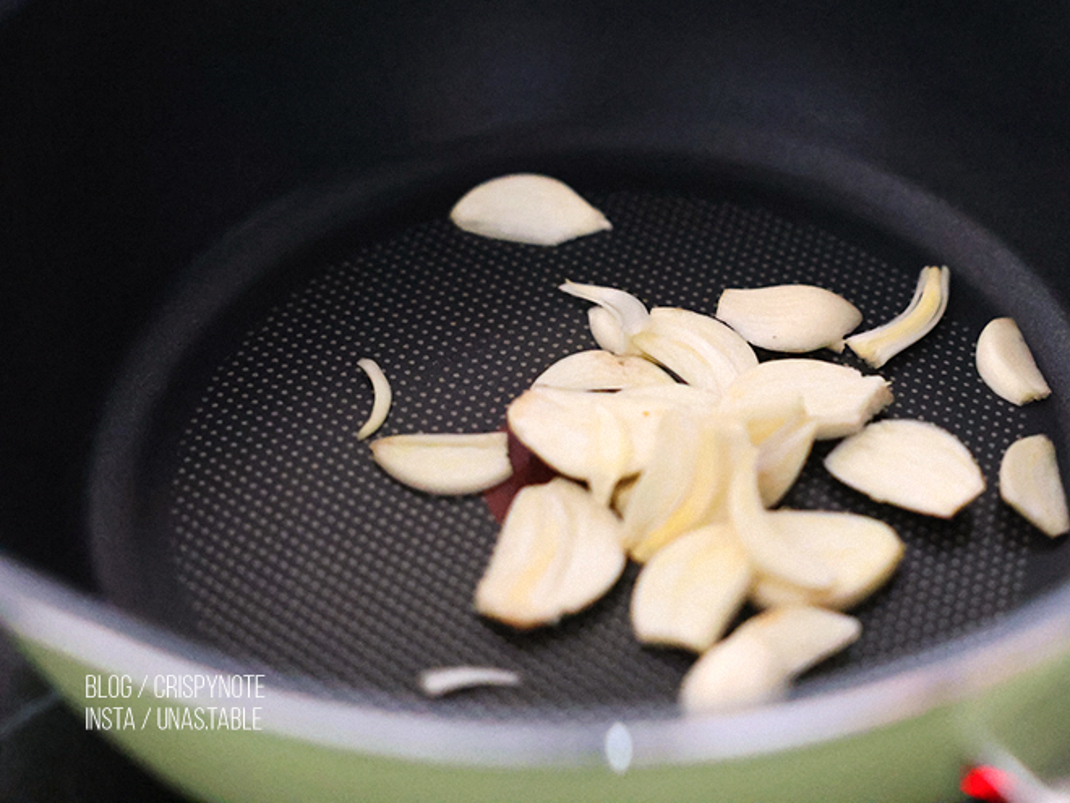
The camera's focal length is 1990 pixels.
[request] Work out how long the pile of sliced garlic @ <715, 463> is.
a. 0.105m
b. 0.052m
[reply] a.
[request] how far away is the sliced garlic @ <764, 657> from the camera in this shot
a. 0.034m
b. 0.269m
c. 0.135m
d. 0.068m
[reply] b.
[request] What's the physical length of the sliced garlic @ <764, 657>?
a. 0.026m
b. 0.054m
[reply] a.
[request] Checking: how far is the pile of sliced garlic @ <715, 463> from my camera right now?
a. 0.290m
b. 0.561m
[reply] a.
